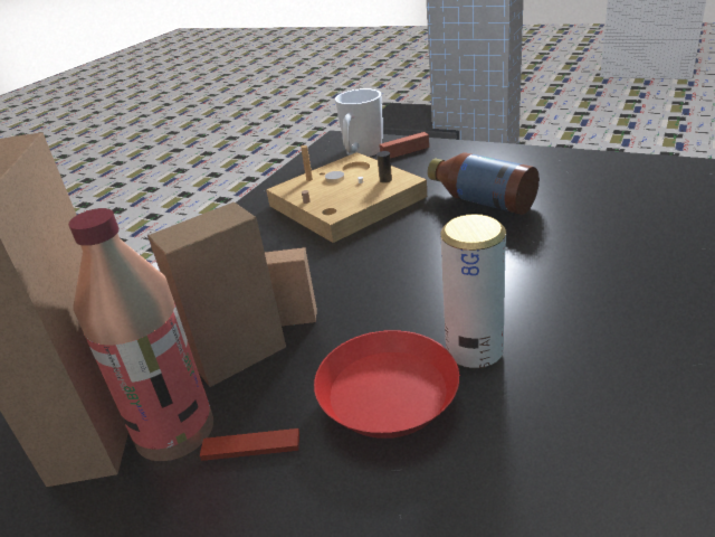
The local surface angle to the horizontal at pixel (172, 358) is 90 degrees.
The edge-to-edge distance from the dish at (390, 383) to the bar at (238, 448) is 0.027 m.
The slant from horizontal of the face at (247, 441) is 0 degrees.
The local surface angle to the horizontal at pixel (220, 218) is 0 degrees.
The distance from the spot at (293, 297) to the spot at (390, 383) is 0.142 m.
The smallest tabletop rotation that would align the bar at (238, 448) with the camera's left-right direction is 2 degrees.
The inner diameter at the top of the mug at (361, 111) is 0.068 m.
